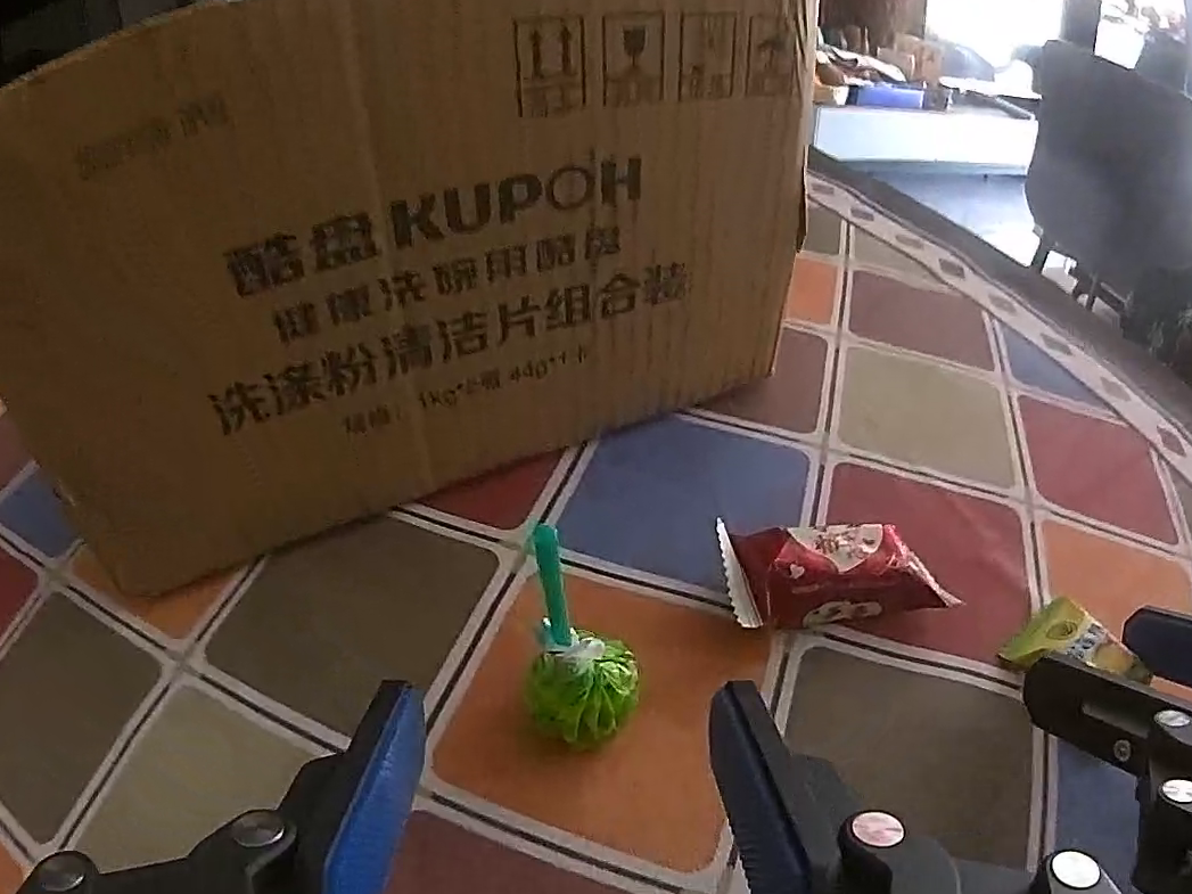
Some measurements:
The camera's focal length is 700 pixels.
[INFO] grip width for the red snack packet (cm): 2.4
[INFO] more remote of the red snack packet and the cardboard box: red snack packet
